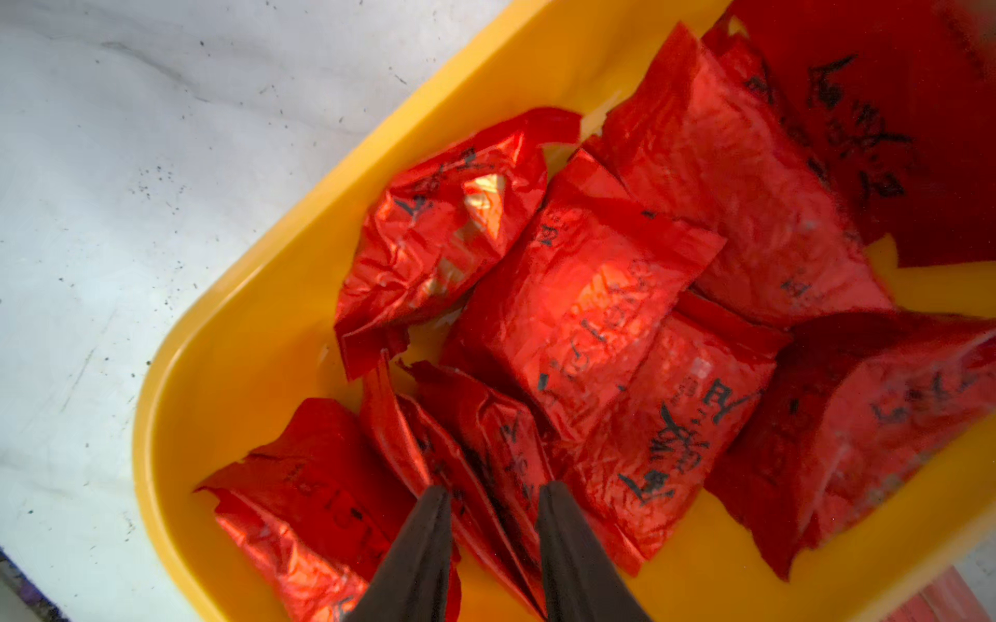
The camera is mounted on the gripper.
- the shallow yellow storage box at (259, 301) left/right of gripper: left
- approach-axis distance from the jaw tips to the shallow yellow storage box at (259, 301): 2 cm
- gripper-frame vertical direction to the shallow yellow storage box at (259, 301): up
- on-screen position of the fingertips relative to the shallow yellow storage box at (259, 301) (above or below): below
